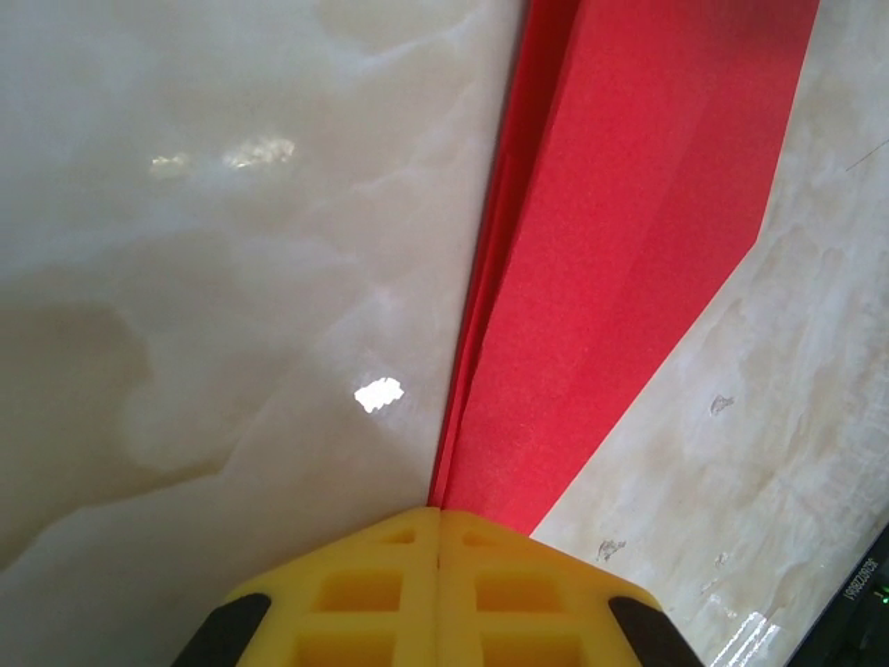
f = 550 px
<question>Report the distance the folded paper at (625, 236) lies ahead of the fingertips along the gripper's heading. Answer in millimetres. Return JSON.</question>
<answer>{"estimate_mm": 36}</answer>
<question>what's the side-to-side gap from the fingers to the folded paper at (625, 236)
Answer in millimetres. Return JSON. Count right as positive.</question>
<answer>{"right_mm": 36}</answer>
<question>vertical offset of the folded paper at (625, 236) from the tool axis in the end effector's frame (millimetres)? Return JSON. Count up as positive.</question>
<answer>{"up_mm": 43}</answer>
